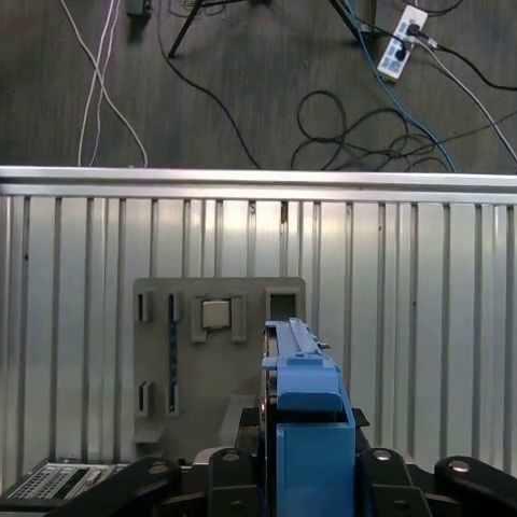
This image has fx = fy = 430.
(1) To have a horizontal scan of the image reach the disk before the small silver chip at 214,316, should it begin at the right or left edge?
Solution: Right
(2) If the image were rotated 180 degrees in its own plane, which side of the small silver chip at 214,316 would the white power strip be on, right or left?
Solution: Left
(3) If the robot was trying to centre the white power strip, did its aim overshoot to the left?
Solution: Yes
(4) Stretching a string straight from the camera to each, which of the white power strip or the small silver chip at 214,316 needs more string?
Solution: The white power strip
